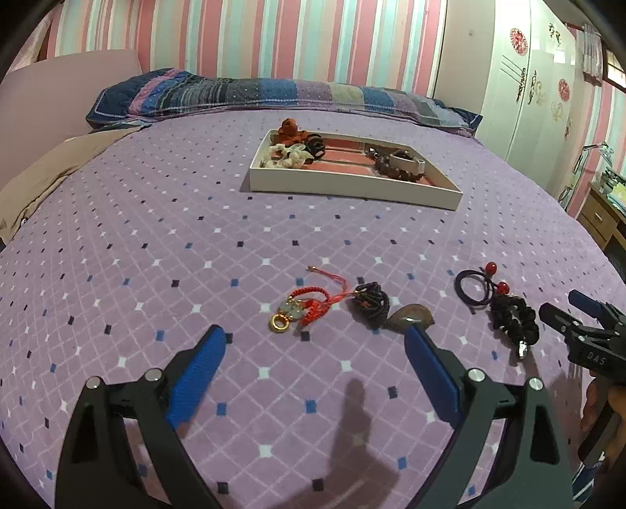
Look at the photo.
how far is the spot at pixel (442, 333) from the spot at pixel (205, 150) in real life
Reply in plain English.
I'd say 530 millimeters.
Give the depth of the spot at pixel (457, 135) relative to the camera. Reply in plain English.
Depth: 1090 millimeters.
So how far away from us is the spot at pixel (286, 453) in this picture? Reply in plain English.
It's roughly 99 millimeters from the lens.
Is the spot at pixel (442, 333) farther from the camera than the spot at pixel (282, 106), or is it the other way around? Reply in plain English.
The spot at pixel (282, 106), by depth.
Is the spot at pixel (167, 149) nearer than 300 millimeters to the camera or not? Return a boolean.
false
